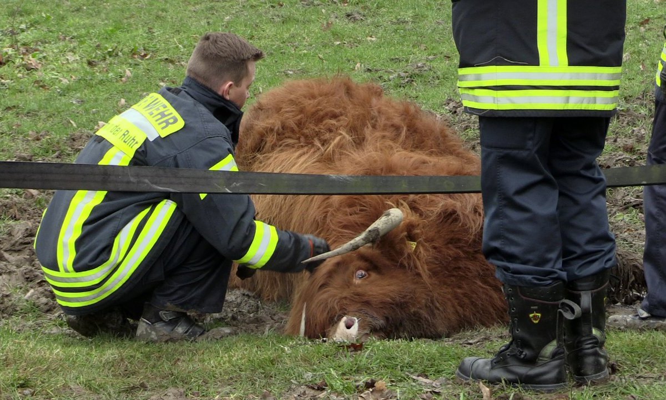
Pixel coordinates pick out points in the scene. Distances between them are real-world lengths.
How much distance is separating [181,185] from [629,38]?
51.8 feet

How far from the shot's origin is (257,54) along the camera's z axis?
9.05 metres

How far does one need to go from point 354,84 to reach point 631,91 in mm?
4757

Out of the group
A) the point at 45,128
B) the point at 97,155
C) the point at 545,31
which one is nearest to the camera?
the point at 545,31

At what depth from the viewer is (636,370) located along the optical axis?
5.99 meters

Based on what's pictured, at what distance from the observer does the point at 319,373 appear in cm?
604

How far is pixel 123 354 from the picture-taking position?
23.1ft

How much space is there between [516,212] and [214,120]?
3.27m

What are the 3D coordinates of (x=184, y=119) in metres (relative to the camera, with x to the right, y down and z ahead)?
(-0.77, -0.42, 8.22)

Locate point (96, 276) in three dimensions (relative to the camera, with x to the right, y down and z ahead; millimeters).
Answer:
(-1194, 386, 7961)

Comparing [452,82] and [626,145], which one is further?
[452,82]

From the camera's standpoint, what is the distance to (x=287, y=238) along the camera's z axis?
828 centimetres

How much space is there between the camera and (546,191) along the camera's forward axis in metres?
5.45

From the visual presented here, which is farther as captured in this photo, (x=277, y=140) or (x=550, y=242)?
(x=277, y=140)

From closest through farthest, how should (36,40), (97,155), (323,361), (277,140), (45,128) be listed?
(323,361), (97,155), (277,140), (45,128), (36,40)

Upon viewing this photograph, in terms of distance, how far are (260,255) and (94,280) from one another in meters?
0.86

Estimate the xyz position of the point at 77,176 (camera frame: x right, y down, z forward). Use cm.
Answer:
(-85, -8, 526)

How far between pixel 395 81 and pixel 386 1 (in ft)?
26.5

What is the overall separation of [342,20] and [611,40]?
19296 mm

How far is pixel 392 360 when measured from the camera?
630 centimetres

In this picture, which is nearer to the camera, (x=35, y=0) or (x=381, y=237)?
(x=381, y=237)

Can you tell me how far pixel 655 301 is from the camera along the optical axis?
8187 mm

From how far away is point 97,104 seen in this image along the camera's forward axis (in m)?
17.7
